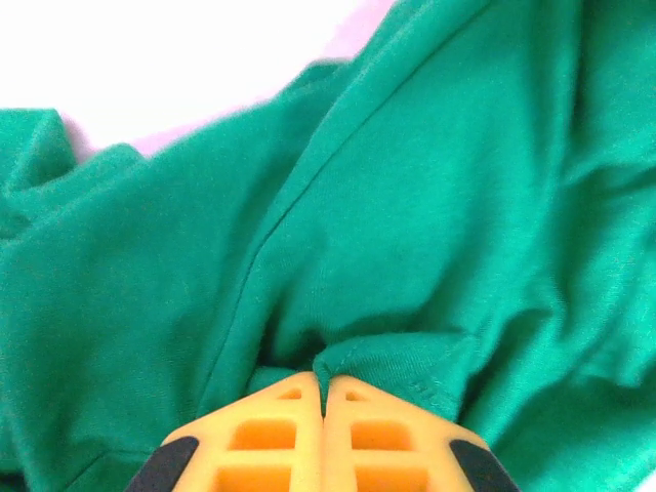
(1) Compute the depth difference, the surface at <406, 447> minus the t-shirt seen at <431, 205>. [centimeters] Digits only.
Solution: -4.8
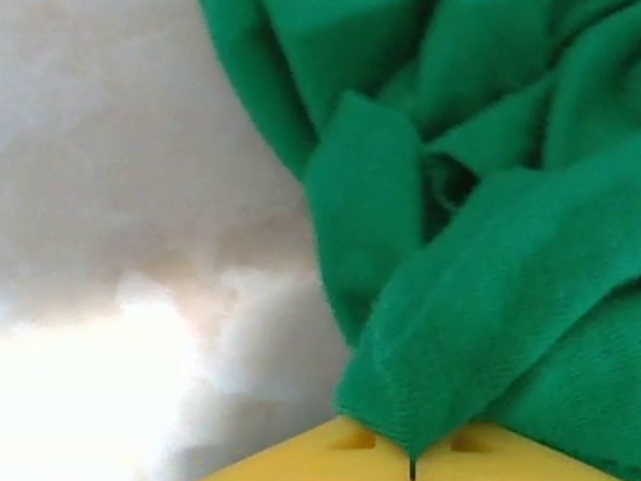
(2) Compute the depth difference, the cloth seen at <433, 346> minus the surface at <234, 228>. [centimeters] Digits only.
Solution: -7.8
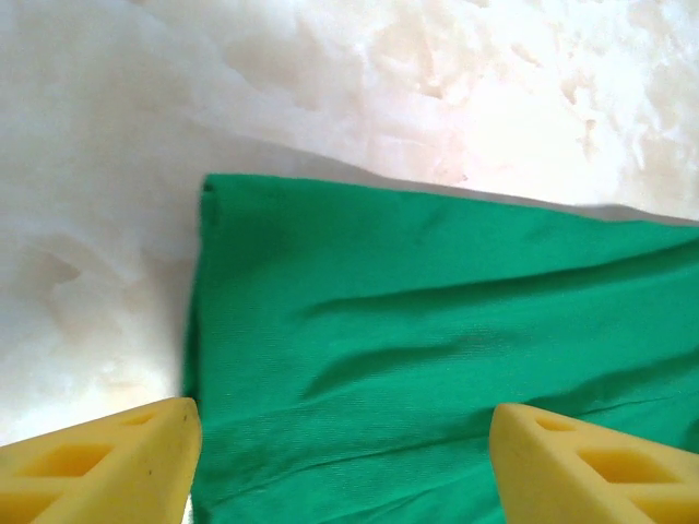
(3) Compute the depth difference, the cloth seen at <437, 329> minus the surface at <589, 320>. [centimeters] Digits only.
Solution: -4.6
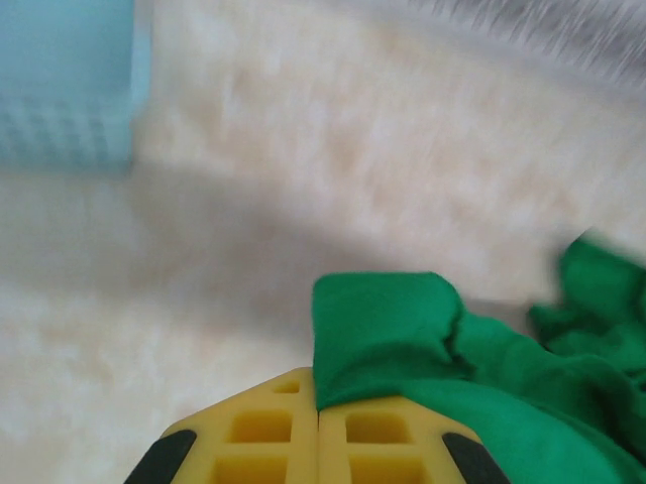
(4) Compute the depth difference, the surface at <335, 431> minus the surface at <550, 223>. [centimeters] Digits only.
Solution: -37.5
